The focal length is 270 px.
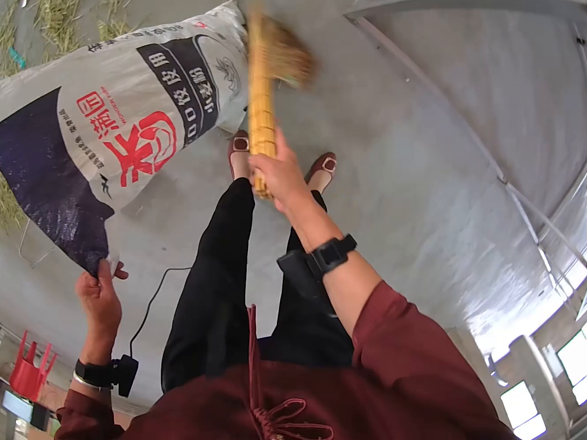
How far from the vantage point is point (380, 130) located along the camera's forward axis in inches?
37.77

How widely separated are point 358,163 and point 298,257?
76.9 cm

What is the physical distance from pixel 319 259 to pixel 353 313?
86 millimetres

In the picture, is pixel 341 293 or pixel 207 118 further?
pixel 207 118

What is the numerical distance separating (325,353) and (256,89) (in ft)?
1.703

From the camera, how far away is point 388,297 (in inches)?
12.87

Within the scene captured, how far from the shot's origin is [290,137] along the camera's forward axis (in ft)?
2.944

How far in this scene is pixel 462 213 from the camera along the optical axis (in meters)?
1.312

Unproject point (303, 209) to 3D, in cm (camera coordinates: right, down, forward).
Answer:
(1.4, -1.4, 36.7)

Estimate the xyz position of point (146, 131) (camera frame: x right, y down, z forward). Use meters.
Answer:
(-0.242, -0.141, 0.380)

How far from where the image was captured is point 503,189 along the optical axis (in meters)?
1.224

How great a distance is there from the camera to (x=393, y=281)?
151.5 cm

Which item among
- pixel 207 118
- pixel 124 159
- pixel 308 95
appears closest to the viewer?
pixel 124 159

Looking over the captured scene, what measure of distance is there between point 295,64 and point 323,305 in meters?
0.702

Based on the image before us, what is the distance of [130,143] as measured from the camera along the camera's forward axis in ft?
1.188

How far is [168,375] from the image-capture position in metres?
0.401

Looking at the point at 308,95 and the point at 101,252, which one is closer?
the point at 101,252

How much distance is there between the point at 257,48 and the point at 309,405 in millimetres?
683

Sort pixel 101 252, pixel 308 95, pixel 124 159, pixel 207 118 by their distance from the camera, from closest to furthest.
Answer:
1. pixel 101 252
2. pixel 124 159
3. pixel 207 118
4. pixel 308 95

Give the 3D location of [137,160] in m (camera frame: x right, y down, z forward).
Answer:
(-0.245, -0.088, 0.365)

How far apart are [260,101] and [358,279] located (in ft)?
1.113

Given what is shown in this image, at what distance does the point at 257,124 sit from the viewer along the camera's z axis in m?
0.428
